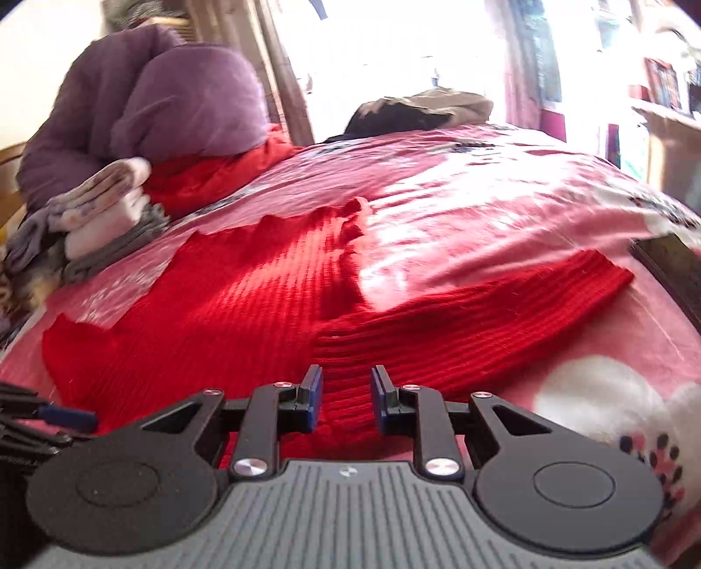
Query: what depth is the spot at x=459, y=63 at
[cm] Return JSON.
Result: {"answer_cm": 265.3}
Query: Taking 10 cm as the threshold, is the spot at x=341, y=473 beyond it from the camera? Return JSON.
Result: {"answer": false}
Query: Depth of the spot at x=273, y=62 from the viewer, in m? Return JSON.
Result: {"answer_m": 1.761}
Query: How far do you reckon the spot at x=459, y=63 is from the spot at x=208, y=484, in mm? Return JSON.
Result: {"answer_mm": 3802}
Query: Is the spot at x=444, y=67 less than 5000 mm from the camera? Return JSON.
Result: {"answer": true}
